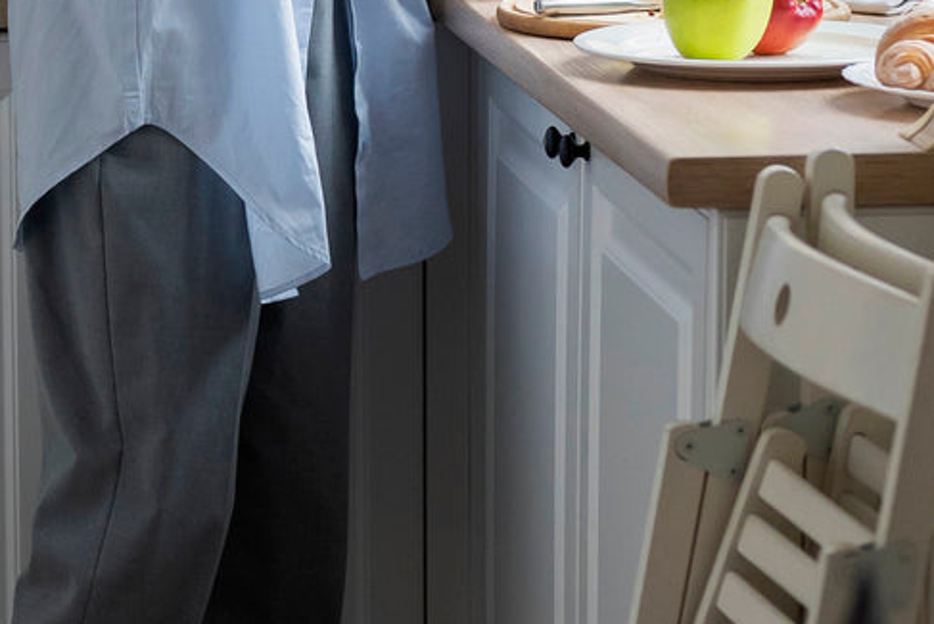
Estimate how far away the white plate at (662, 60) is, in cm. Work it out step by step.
Endpoints: (576, 46), (869, 52)
Physical size ≈ 23.2 cm
Size in the image = √((869 − 576)² + (52 − 46)²) = 293 px
Focal length ≈ 2910 px
Distance = focal length × physical size / size in the image = 2910 × 23.2 / 293 = 230.4 cm
